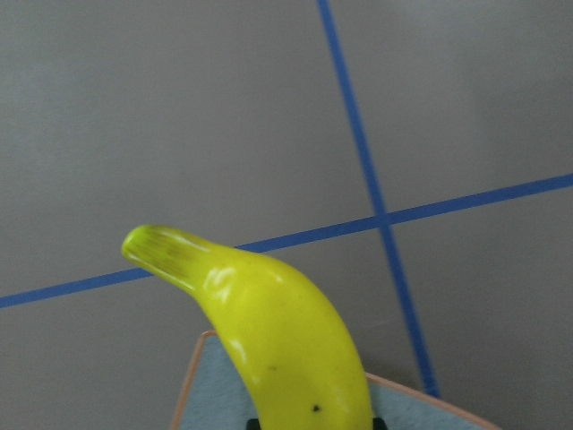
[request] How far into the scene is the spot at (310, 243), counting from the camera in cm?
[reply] 35.0 cm
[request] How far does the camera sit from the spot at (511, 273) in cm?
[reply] 30.8 cm
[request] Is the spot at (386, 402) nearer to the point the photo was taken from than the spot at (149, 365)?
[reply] yep
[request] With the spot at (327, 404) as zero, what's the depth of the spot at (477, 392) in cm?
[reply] 17.3 cm
